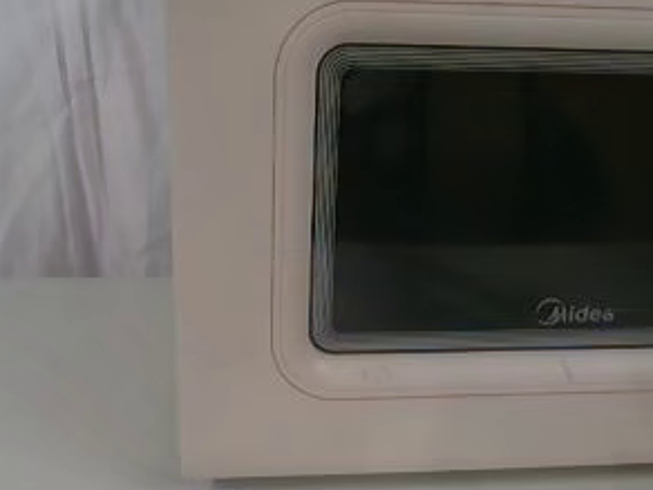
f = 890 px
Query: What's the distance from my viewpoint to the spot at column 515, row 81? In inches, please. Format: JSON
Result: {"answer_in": 13.3}
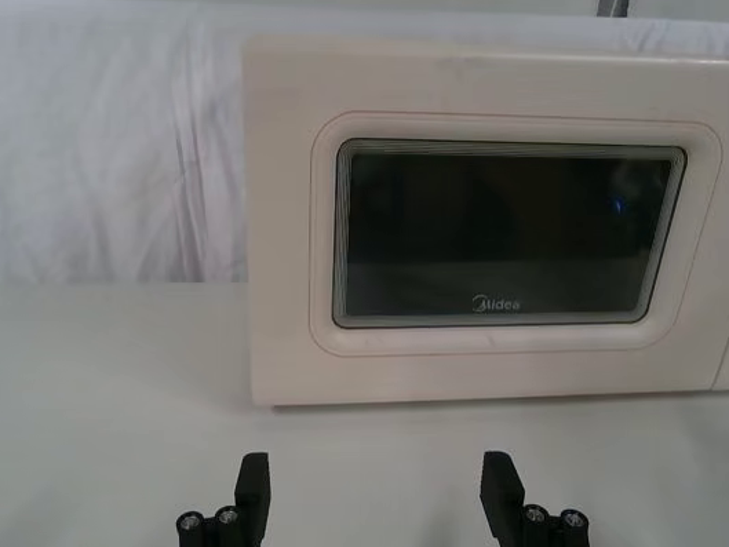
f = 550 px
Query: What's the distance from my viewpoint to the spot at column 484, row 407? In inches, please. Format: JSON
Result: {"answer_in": 16.3}
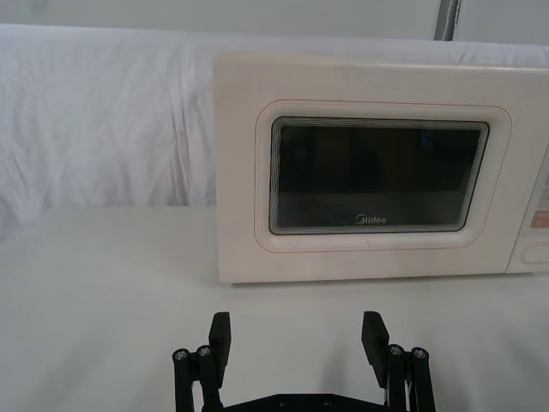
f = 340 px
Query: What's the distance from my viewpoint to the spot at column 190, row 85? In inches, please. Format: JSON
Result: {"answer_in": 25.0}
